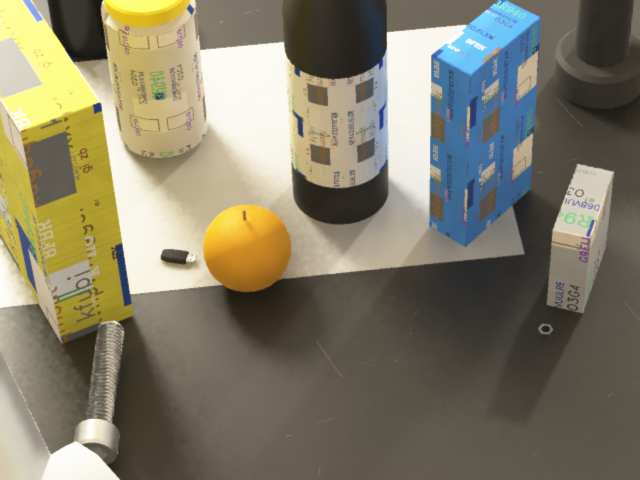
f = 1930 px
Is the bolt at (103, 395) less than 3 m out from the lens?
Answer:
yes
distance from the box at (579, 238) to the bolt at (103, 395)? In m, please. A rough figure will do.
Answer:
The box at (579, 238) and the bolt at (103, 395) sit about 0.4 m from each other.
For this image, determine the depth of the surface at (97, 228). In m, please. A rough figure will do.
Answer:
The surface at (97, 228) sits 1.4 m from the camera.
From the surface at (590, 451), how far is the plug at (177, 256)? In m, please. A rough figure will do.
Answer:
Measured in 3D, the distance from the surface at (590, 451) to the plug at (177, 256) is 0.4 m.
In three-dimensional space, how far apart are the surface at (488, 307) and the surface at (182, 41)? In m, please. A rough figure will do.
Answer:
Going straight from the surface at (488, 307) to the surface at (182, 41) covers 0.3 m.
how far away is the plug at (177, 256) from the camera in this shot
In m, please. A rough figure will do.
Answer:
The plug at (177, 256) appears at a camera distance of 1.5 m.
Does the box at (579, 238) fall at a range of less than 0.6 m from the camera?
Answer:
no
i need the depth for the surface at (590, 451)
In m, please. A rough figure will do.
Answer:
The distance from the camera to the surface at (590, 451) is 1.3 m.
